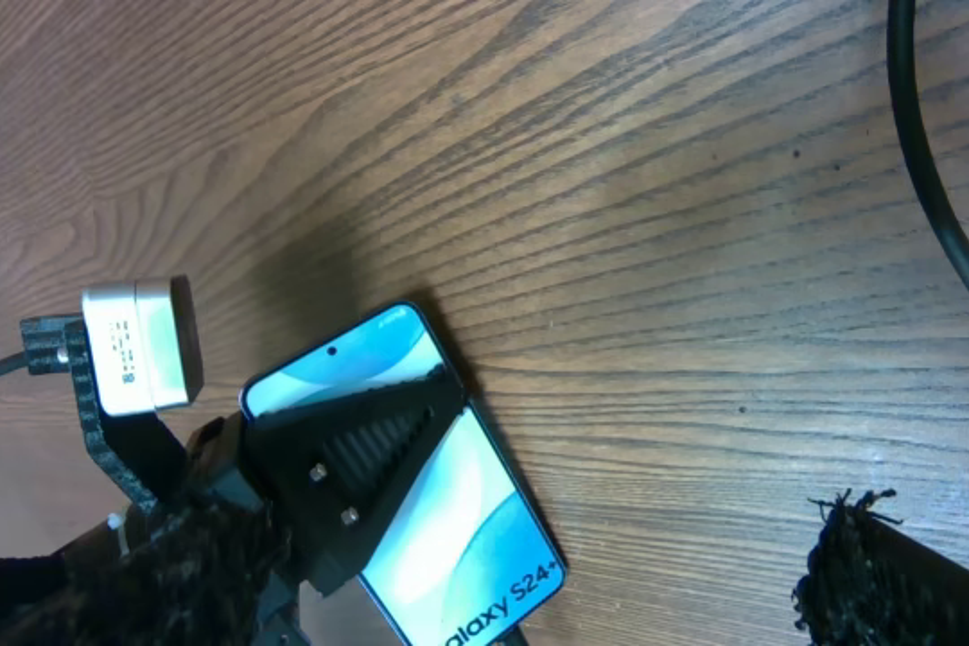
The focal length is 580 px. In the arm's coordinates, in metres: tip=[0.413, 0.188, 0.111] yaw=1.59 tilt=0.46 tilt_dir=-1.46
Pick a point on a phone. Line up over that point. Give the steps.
Phone: pixel (463, 573)
Where the gripper would land: (709, 283)
Error right in the picture ≈ -0.080 m
Error up in the picture ≈ -0.139 m
Picture right, in the arm's axes = (cos(yaw), sin(yaw)) = (cos(1.59), sin(1.59)) = (-0.019, 1.000)
Picture up, in the arm's axes = (-sin(yaw), cos(yaw)) = (-1.000, -0.019)
Move = error right × picture right + error up × picture up = -0.080 × (-0.019, 1.000) + (-0.139) × (-1.000, -0.019) = (0.141, -0.077) m
New position = tip + move = (0.413, 0.188) + (0.141, -0.077) = (0.554, 0.111) m
Length of the move = √(0.141² + (-0.077)²) = 0.161 m
Already lined up (within 0.02 m)? 0.161 ≥ 0.02, so no
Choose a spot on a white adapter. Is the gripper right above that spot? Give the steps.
White adapter: pixel (135, 313)
Where the gripper would land: (709, 283)
Error right in the picture ≈ -0.153 m
Error up in the picture ≈ -0.005 m
Picture right, in the arm's axes = (cos(yaw), sin(yaw)) = (cos(1.59), sin(1.59)) = (-0.019, 1.000)
Picture up, in the arm's axes = (-sin(yaw), cos(yaw)) = (-1.000, -0.019)
Move = error right × picture right + error up × picture up = -0.153 × (-0.019, 1.000) + (-0.005) × (-1.000, -0.019) = (0.008, -0.153) m
New position = tip + move = (0.413, 0.188) + (0.008, -0.153) = (0.421, 0.035) m
Length of the move = √(0.008² + (-0.153)²) = 0.153 m
Lined up (within 0.02 m)? 0.153 ≥ 0.02, so no
